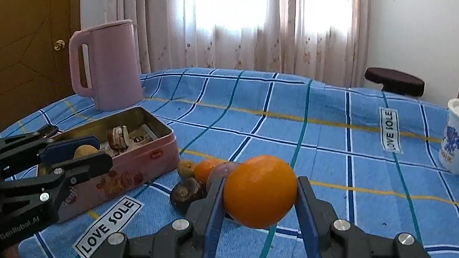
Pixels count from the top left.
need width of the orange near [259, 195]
Approximately 0.038 m.
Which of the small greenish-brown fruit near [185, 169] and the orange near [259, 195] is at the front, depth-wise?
The orange.
